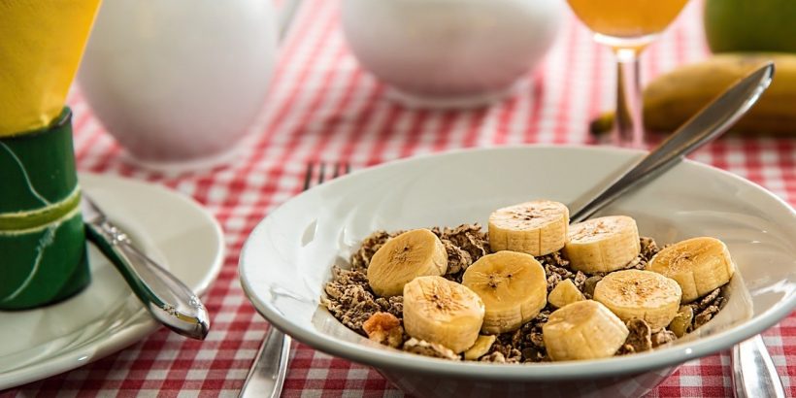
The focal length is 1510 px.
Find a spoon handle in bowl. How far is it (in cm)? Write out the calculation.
Position in the image: (686, 137)
Edge pixels: (570, 220), (772, 73)
Apparent size = √((772 − 570)² + (220 − 73)²) = 250 px
Physical size ≈ 11.0 cm
Depth = focal length × physical size / apparent size = 1510 × 11.0 / 250 = 66.4 cm
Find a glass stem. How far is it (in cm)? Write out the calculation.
Position in the image: (628, 100)
Edge pixels: (627, 49), (629, 147)
Apparent size = √((629 − 627)² + (147 − 49)²) = 98 px
Physical size ≈ 5.4 cm
Depth = focal length × physical size / apparent size = 1510 × 5.4 / 98 = 83.2 cm
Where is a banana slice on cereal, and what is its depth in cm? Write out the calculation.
Position in the image: (640, 296)
Edge pixels: (595, 287), (679, 305)
Apparent size = √((679 − 595)² + (305 − 287)²) = 86 px
Physical size ≈ 3.1 cm
Depth = focal length × physical size / apparent size = 1510 × 3.1 / 86 = 54.4 cm
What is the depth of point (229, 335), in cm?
65.4
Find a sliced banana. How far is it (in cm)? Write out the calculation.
Position in the image: (582, 332)
Edge pixels: (542, 335), (626, 328)
Apparent size = √((626 − 542)² + (335 − 328)²) = 84 px
Physical size ≈ 3.0 cm
Depth = focal length × physical size / apparent size = 1510 × 3.0 / 84 = 53.9 cm
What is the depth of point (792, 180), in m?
0.80
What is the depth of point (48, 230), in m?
0.66
